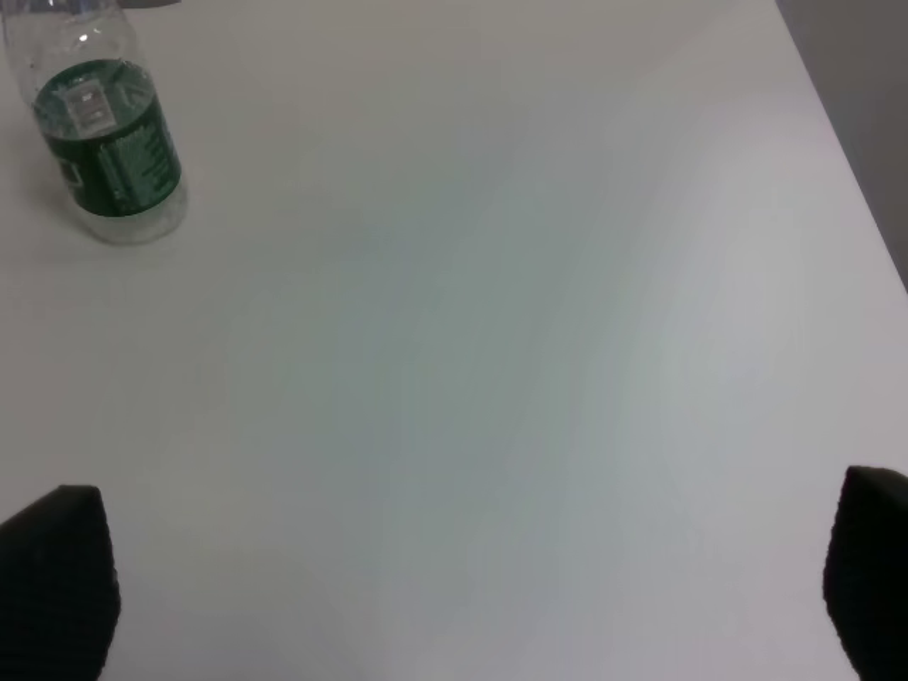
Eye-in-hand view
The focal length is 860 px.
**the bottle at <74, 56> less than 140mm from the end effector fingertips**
nope

